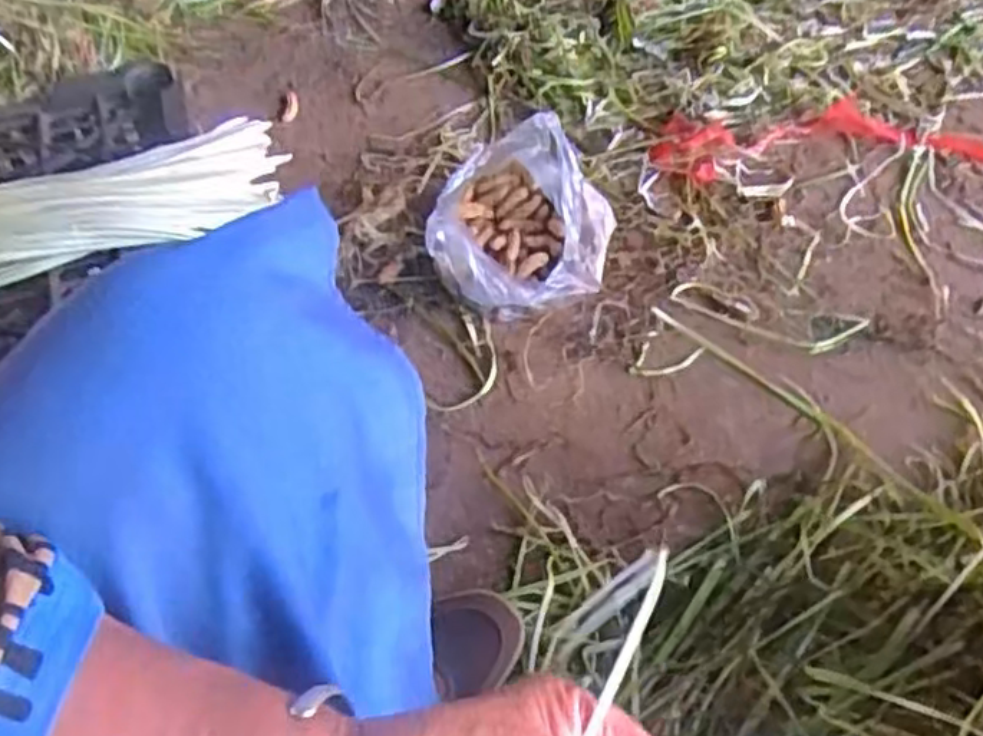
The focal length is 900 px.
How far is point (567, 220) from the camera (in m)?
0.898
